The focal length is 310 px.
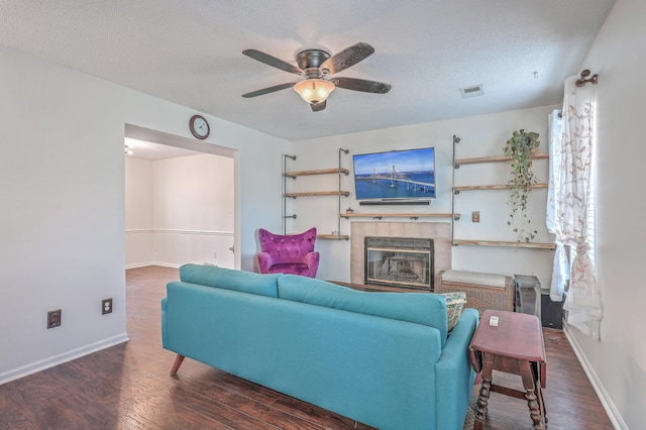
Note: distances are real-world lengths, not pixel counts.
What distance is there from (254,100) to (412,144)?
89.6 inches

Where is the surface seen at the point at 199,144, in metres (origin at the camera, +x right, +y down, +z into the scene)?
(-1.58, -0.90, 4.02)

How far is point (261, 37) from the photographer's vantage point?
2197mm

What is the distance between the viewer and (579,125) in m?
2.23

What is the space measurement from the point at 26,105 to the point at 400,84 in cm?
310

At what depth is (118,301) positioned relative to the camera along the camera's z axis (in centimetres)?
298

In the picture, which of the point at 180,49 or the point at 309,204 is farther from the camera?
the point at 309,204

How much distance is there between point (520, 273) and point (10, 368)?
4.93 metres

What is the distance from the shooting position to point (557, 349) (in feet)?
9.05

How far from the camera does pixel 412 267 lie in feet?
14.7

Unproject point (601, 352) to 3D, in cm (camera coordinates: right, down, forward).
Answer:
(182, 90, 205)

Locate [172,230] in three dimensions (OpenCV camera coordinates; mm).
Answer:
(-3323, 345, 6914)

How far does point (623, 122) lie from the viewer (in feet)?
5.64

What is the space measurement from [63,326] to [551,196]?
4.60m

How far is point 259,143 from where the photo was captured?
479 centimetres

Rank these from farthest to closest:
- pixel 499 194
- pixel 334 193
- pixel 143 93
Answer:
pixel 334 193 > pixel 499 194 > pixel 143 93

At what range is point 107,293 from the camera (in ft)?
9.52

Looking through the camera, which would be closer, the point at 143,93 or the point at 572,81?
the point at 572,81

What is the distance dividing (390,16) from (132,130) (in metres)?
2.81

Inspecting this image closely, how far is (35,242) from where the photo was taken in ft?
8.09

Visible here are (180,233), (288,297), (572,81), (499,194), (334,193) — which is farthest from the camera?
(180,233)

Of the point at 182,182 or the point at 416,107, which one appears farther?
the point at 182,182

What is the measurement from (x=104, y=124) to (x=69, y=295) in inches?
60.3
